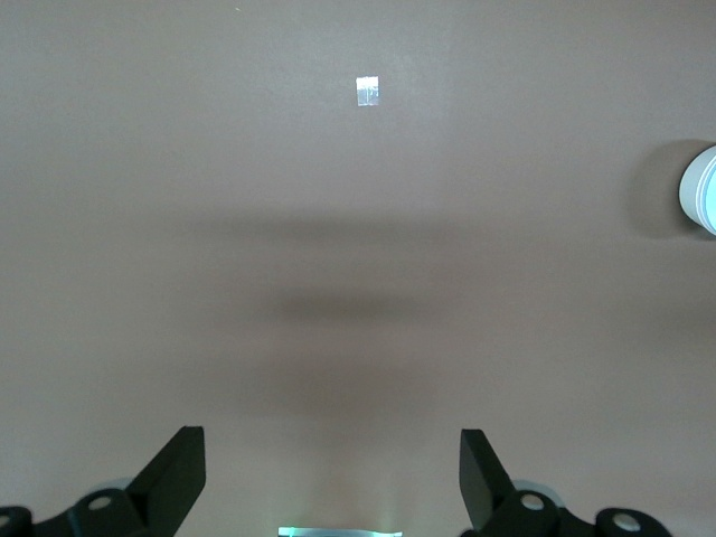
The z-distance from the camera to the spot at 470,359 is 596mm.
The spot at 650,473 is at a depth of 657mm.
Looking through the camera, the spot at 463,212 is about 534mm away.
